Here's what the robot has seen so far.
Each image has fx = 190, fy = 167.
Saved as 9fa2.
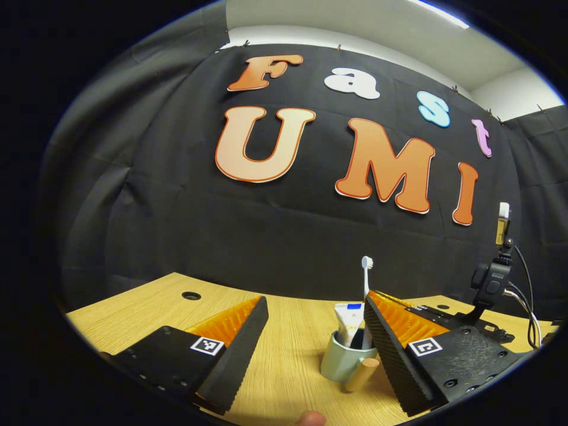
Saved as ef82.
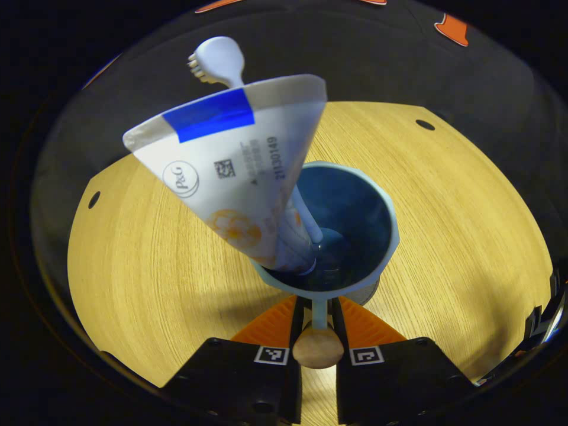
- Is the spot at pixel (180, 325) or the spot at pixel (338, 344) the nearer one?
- the spot at pixel (338, 344)
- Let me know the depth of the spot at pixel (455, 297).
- 164 mm
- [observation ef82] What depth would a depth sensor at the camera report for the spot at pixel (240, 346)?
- 65 mm
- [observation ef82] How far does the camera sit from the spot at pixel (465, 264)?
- 186 mm
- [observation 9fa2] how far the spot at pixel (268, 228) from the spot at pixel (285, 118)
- 437 mm
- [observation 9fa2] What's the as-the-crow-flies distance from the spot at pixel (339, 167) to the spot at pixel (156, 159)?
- 685 mm
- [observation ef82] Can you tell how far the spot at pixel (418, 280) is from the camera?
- 195 mm
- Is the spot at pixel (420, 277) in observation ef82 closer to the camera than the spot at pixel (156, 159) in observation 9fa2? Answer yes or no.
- yes
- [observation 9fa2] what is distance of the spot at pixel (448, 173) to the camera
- 564 mm
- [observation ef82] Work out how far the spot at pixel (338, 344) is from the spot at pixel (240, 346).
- 45 mm
